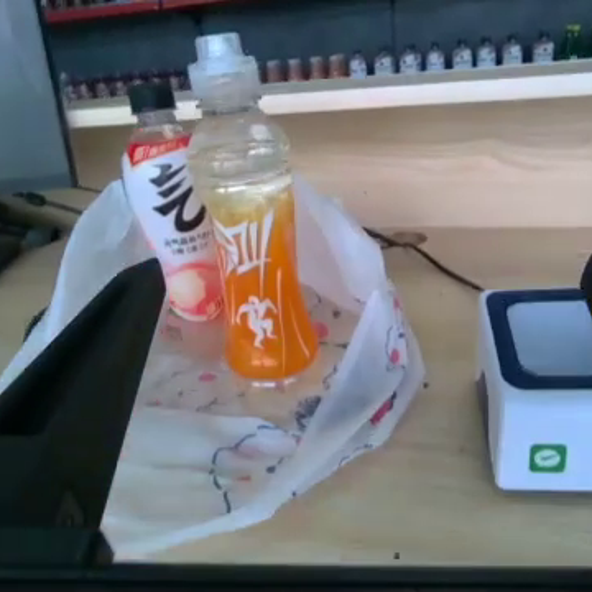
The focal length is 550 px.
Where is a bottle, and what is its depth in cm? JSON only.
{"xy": [239, 145], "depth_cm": 32.3}
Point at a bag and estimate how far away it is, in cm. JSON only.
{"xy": [235, 444], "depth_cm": 35.4}
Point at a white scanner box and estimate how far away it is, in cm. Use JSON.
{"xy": [564, 444], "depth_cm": 28.1}
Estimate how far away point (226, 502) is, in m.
0.303
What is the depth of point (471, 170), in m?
0.635
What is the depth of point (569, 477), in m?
0.288
